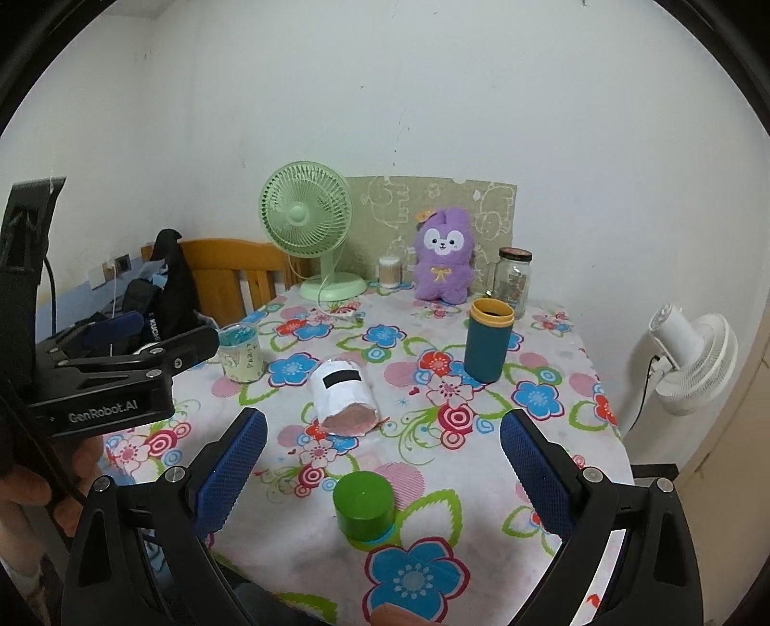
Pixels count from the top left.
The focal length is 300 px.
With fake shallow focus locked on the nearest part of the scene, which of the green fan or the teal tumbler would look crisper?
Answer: The teal tumbler.
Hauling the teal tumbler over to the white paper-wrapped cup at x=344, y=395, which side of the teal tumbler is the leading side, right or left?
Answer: Left.
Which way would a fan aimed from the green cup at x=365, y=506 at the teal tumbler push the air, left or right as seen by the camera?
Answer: Right.
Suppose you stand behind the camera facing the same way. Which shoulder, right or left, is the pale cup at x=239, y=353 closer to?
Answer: Left.
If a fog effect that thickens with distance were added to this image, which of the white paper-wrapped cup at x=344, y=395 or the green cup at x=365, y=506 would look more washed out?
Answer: The white paper-wrapped cup.
